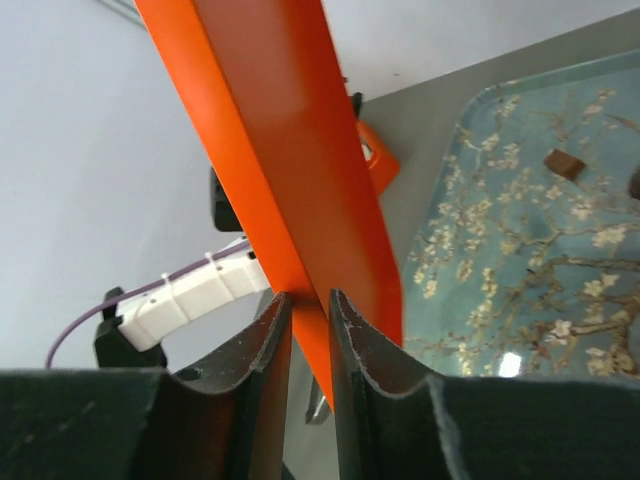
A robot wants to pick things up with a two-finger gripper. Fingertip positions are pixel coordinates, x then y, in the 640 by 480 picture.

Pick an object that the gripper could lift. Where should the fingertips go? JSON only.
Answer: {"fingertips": [[550, 183], [579, 149]]}

